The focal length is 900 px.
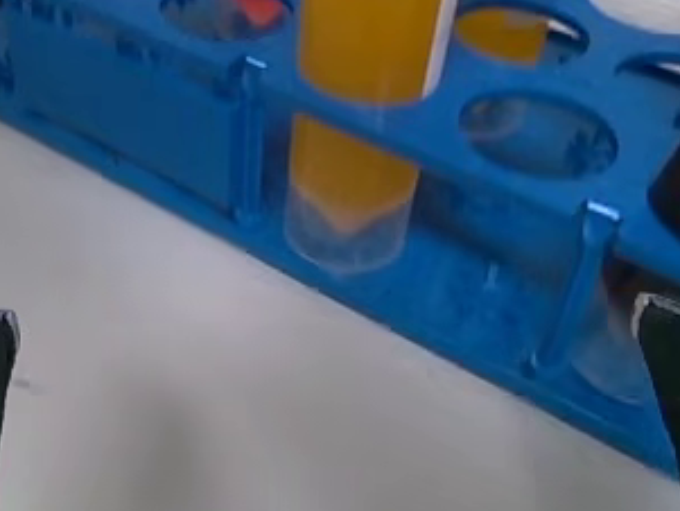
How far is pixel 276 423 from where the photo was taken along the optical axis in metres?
0.166

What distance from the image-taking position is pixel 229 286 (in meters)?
0.193

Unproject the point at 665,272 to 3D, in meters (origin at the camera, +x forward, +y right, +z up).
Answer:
(0.148, 0.051, -0.003)

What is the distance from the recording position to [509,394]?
0.180 meters

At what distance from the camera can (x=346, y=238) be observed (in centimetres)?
18.8

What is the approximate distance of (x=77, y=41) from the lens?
0.634ft

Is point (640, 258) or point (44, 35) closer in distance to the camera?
point (640, 258)

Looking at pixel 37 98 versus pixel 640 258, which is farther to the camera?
pixel 37 98

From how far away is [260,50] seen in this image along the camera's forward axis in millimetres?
178

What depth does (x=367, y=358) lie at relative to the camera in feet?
0.597

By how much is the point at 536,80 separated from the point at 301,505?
0.093 metres

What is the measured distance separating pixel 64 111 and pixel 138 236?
37 mm

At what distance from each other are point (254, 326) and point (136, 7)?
0.238 feet

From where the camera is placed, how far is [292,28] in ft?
0.608

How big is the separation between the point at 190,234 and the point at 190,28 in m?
0.046

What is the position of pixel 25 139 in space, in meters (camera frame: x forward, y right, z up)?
(0.223, -0.081, 0.030)

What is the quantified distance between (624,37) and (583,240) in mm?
66

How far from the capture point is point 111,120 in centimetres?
20.2

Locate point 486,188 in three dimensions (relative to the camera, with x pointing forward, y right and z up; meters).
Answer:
(0.158, 0.025, 0.011)

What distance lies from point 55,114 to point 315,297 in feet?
0.260
